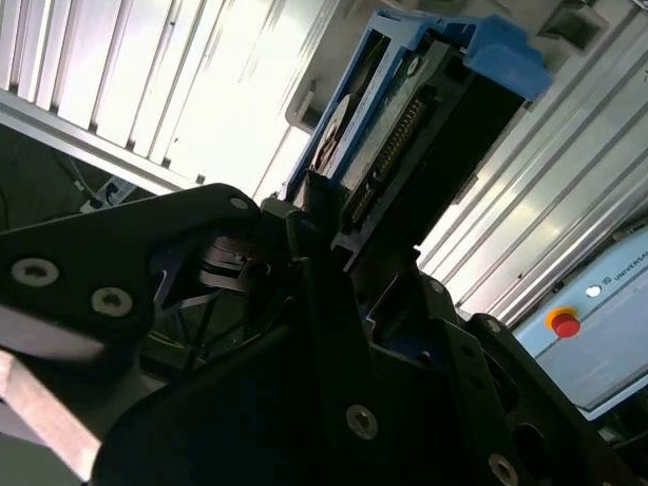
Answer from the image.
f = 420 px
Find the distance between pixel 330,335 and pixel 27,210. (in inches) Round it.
It's about 67 in.
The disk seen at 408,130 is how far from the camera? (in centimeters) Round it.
Approximately 11 cm.
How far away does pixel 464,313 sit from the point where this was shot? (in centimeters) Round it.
55 cm.
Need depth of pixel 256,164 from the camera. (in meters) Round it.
About 0.45 m.
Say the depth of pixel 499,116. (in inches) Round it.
Roughly 4 in.
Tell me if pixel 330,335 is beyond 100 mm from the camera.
no
